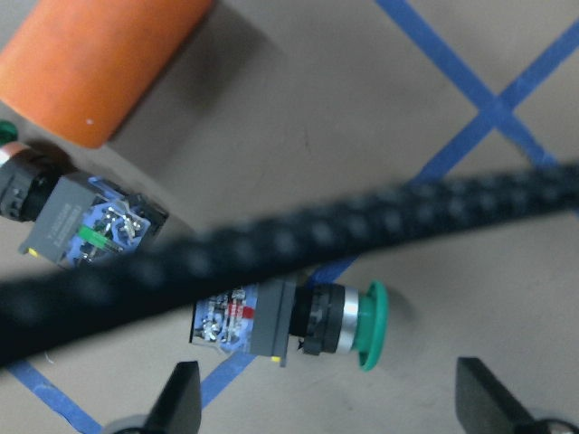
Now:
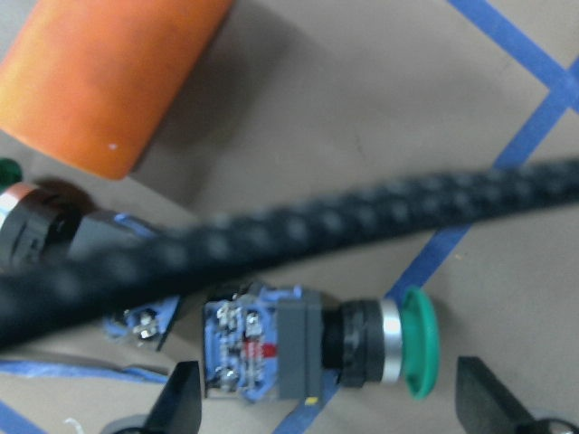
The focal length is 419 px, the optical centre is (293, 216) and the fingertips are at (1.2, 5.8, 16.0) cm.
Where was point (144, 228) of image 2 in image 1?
[113, 190]
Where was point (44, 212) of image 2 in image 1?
[30, 169]
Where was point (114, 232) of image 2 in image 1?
[85, 192]
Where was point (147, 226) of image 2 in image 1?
[118, 189]
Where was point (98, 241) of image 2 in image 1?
[71, 199]
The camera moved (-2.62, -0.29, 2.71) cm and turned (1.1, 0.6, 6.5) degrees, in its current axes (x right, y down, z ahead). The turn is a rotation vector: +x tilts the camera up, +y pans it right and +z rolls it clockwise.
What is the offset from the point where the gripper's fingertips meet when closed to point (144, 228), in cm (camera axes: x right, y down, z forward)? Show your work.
In image 1: (113, 190)
Lens distortion: small
Corrected for the turn = (113, 190) rotated by (-1.1, -0.6, -6.5) degrees = (107, 219)
Parallax in x = 107 − 144 = -37 px
Pixels from centre = 107 − 293 = -186 px
Depth = (focal length × move right − pixels from centre × move ahead) / parallax = (419 × (-2.62) − (-186) × 2.71) / (-37) = (-1097.78 − (-504.06)) / (-37) = -593.72 / (-37) = 16.0 cm
Right of the camera = (x − centre x) × depth / focal length = (144 − 293) × 16.0 / 419 = -5.7 cm
Down from the camera = (y − centre y) × depth / focal length = (228 − 216) × 16.0 / 419 = 0.5 cm
Offset = (right, down, depth) − fingertips = (-5.7, 0.5, 16.0) − (1.2, 5.8, 16.0) = (-6.9, -5.3, 0.0) cm
Would the fingertips close on that exact spot? no
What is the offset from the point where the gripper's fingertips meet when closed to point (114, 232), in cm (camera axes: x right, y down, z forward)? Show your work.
In image 1: (85, 192)
Lens distortion: small
Corrected for the turn = (85, 192) rotated by (-1.1, -0.6, -6.5) degrees = (79, 224)
Parallax in x = 79 − 114 = -35 px
Pixels from centre = 79 − 293 = -214 px
Depth = (focal length × move right − pixels from centre × move ahead) / parallax = (419 × (-2.62) − (-214) × 2.71) / (-35) = (-1097.78 − (-579.94)) / (-35) = -517.84 / (-35) = 14.8 cm
Right of the camera = (x − centre x) × depth / focal length = (114 − 293) × 14.8 / 419 = -6.3 cm
Down from the camera = (y − centre y) × depth / focal length = (232 − 216) × 14.8 / 419 = 0.6 cm
Offset = (right, down, depth) − fingertips = (-6.3, 0.6, 14.8) − (1.2, 5.8, 16.0) = (-7.5, -5.2, -1.2) cm
Would the fingertips close on that exact spot? no
